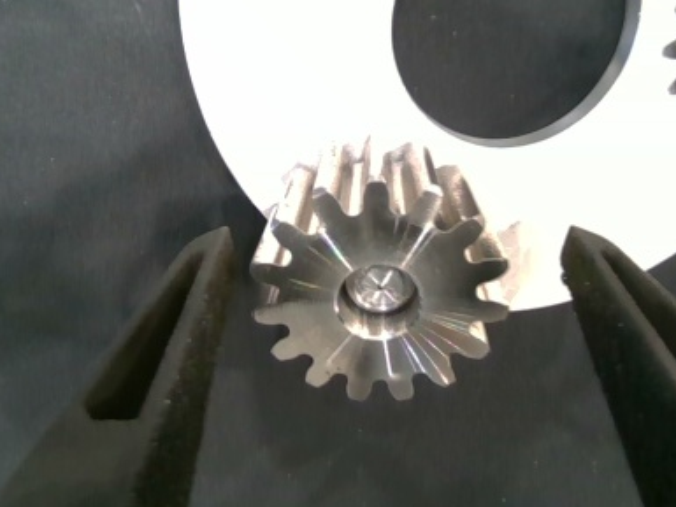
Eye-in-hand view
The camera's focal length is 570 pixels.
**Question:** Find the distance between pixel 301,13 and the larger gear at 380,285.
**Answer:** 2.3 inches or so.

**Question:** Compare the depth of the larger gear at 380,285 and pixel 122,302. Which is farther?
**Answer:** Pixel 122,302 is further away.

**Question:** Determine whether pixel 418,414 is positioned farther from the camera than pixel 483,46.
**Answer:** yes

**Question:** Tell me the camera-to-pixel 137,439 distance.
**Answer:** It's 2.9 inches away.

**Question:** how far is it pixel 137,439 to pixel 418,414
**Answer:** Roughly 4.4 inches.

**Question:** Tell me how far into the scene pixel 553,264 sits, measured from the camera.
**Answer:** Estimated at 5.6 inches.

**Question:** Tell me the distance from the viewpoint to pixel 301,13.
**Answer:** I'd estimate 4.7 inches.

